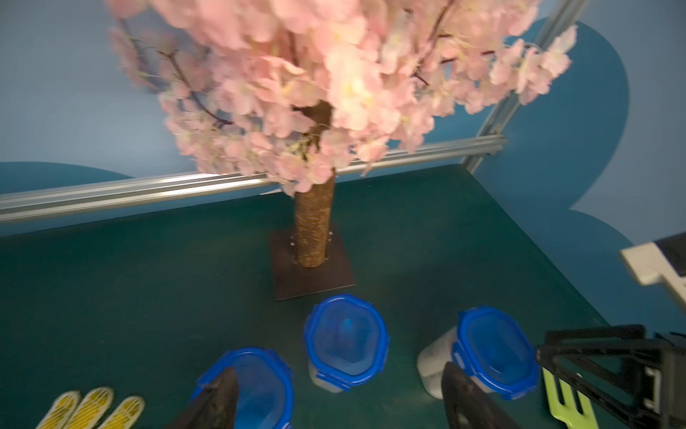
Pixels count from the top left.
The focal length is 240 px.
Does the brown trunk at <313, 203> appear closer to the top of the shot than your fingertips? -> Yes.
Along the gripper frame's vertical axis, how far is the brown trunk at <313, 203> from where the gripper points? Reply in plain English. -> The gripper's vertical error to the brown trunk at <313, 203>, expressed in its own frame, is 2 centimetres down.
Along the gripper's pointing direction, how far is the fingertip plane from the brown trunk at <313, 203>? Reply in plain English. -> The forward distance from the fingertips along the gripper's pointing direction to the brown trunk at <313, 203> is 24 centimetres.
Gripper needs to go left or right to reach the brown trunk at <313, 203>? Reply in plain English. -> The lateral correction needed for the brown trunk at <313, 203> is to the left.
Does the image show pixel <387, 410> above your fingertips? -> No.
